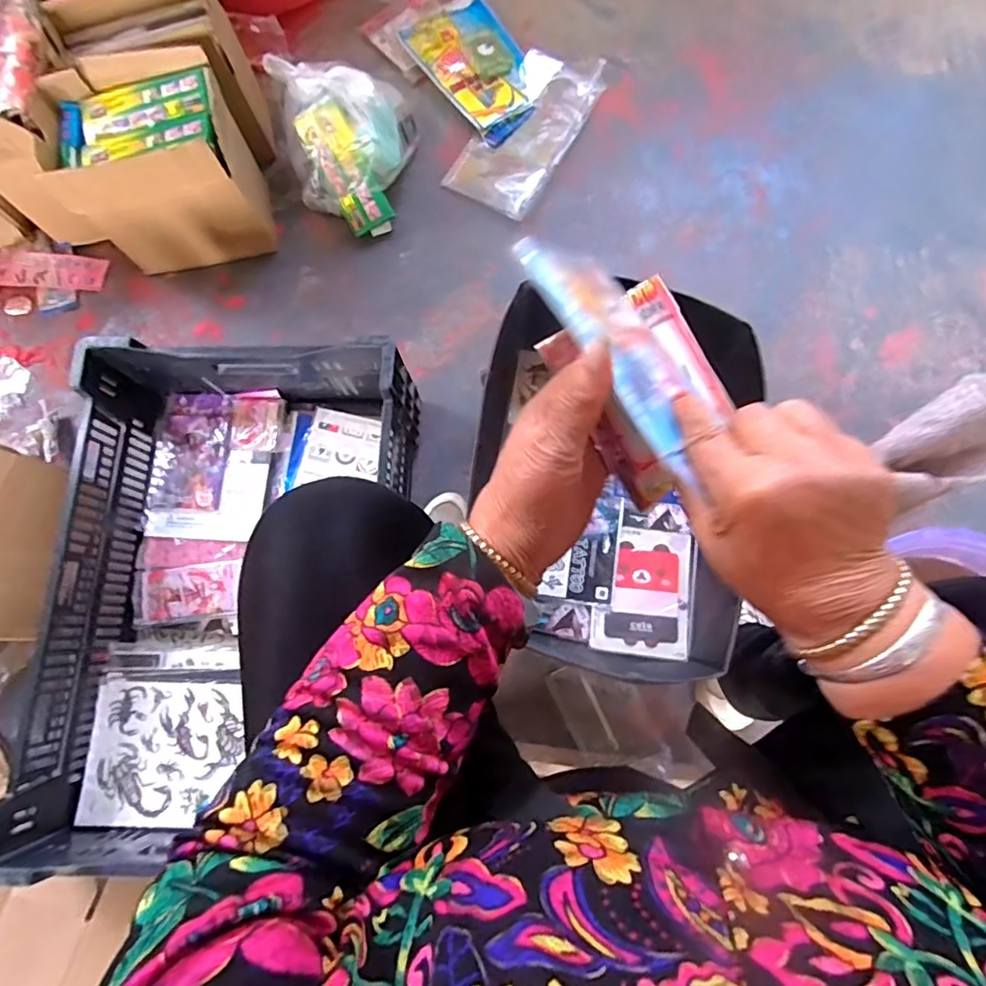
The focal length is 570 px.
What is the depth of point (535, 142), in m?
0.940
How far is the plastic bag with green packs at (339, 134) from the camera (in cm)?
87.9
